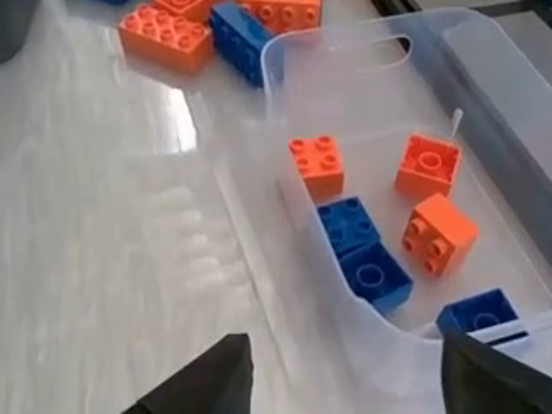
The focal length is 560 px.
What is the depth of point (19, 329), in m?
0.289
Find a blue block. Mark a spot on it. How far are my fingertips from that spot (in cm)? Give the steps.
Where the fingertips would meet: pixel (338, 366), depth ~ 10.9 cm
Blue block: pixel (380, 281), depth ~ 27.8 cm
Ahead = object depth - fingertip depth = 27.8 - 10.9 = 16.9 cm
Right of the fingertips ~ 3.8 cm
Down from the fingertips ~ -1.3 cm
Distance = sqrt(ahead**2 + right**2 + down**2) = sqrt(16.9**2 + 3.8**2 + (-1.3)**2) = 17.4 cm
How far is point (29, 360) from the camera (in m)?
0.280
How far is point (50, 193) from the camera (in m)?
0.342
